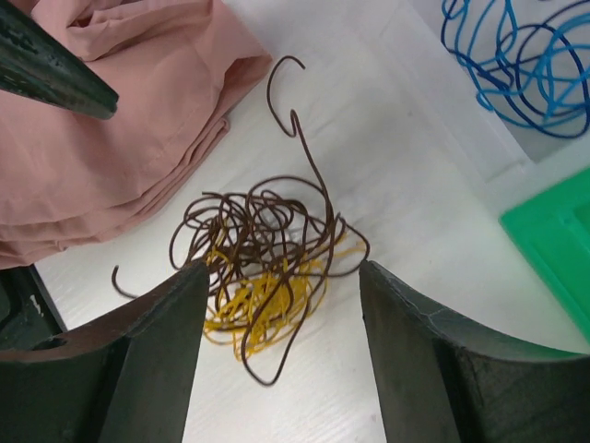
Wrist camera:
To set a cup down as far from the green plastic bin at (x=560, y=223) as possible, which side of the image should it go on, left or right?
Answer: Left.
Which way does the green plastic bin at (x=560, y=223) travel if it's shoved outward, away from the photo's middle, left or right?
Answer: Right.
